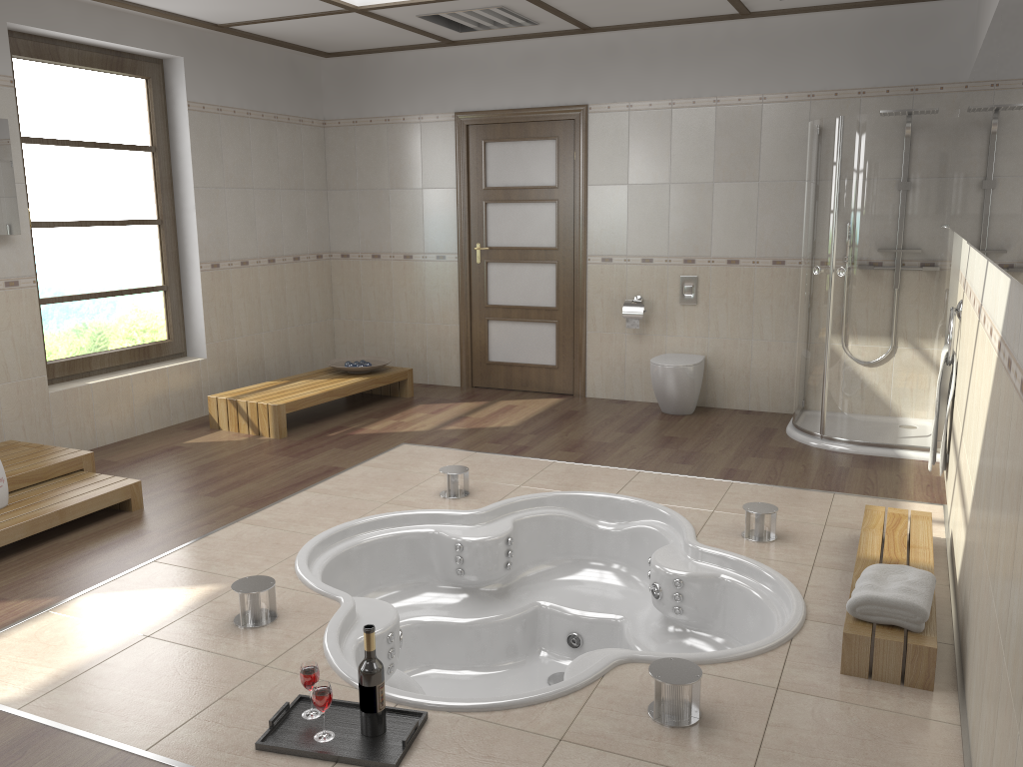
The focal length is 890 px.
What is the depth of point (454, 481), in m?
4.393
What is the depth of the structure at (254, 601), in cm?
311.8
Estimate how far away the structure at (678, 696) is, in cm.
251.1
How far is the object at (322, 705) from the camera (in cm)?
239.4
